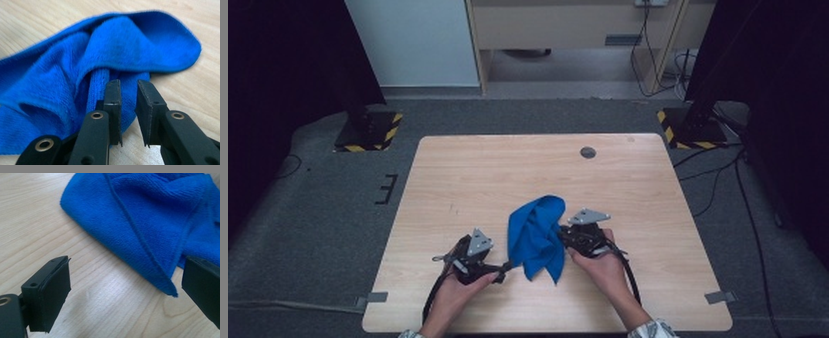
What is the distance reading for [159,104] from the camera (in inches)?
2.85

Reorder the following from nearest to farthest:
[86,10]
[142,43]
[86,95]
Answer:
[86,95], [142,43], [86,10]

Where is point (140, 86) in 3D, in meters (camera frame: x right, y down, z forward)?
(0.019, 0.003, 0.093)

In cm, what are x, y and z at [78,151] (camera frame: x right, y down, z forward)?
(-1.0, 2.3, 5.0)

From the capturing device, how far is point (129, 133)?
129 mm

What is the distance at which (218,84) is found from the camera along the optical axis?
145 millimetres

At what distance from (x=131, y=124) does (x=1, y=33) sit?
0.750 feet

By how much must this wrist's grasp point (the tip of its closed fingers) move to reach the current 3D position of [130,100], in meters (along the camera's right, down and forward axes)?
(0.004, 0.008, 0.007)

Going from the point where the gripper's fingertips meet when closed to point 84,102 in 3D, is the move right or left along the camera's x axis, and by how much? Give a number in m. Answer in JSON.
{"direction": "left", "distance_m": 0.033}

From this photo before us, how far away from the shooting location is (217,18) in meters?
0.201

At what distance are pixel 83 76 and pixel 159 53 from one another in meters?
0.092

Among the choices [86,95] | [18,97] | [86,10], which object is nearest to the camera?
[18,97]

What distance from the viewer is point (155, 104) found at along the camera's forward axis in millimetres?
73

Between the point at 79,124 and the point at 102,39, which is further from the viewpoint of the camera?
the point at 102,39

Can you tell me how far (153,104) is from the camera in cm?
7.2

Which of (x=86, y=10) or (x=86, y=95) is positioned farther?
(x=86, y=10)

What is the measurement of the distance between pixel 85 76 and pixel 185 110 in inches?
3.74

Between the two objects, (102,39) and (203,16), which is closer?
(102,39)

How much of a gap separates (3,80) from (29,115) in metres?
0.065

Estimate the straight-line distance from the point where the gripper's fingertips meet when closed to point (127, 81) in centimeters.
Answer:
2.4

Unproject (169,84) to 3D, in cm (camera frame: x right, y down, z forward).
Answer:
(6.1, 0.2, 15.0)

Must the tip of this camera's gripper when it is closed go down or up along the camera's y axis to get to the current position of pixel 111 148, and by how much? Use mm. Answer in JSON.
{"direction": "down", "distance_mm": 49}

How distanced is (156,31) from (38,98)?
150 mm

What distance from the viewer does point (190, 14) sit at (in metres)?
0.211

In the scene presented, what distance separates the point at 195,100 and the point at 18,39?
0.770 ft

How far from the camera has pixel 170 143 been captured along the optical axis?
0.208 ft

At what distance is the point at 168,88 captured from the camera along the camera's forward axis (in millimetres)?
148
